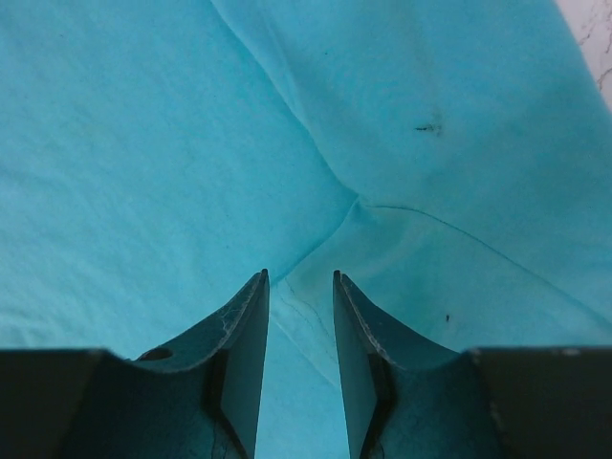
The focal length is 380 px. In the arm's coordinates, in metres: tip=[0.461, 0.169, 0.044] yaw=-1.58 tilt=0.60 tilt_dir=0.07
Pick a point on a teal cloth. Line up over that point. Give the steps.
Teal cloth: pixel (415, 147)
Where the gripper would land: (303, 257)
Error right in the picture ≈ 0.049 m
Error up in the picture ≈ 0.050 m
Picture right, in the arm's axes = (cos(yaw), sin(yaw)) = (cos(-1.58), sin(-1.58)) = (-0.009, -1.000)
Picture up, in the arm's axes = (-sin(yaw), cos(yaw)) = (1.000, -0.009)
Move = error right * picture right + error up * picture up = 0.049 * (-0.009, -1.000) + 0.050 * (1.000, -0.009) = (0.050, -0.049) m
Target = tip + move = (0.461, 0.169) + (0.050, -0.049) = (0.511, 0.120) m
Distance to move = sqrt(0.050^2 + (-0.049)^2) = 0.070 m
Lined up already (within 0.02 m)? 0.070 >= 0.02, so no
